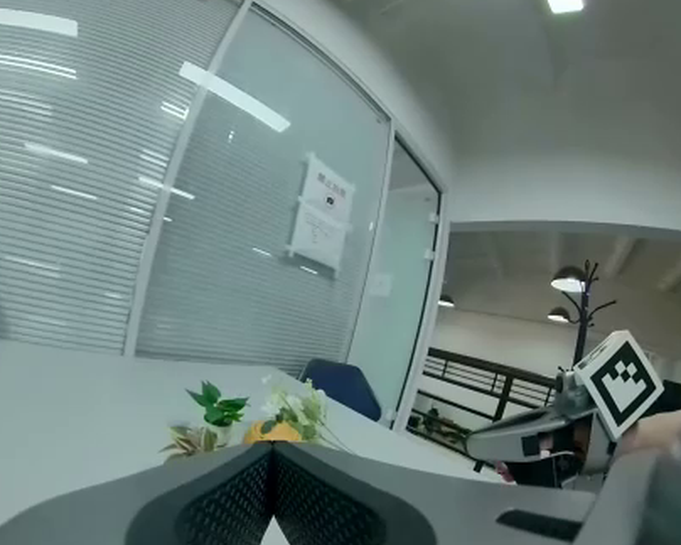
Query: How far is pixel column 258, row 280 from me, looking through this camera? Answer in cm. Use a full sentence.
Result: Pixel column 258, row 280 sits 97 centimeters from the camera.
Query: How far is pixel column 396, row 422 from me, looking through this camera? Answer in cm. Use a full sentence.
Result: Pixel column 396, row 422 sits 199 centimeters from the camera.
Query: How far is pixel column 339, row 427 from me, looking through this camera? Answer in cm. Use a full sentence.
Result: Pixel column 339, row 427 sits 56 centimeters from the camera.
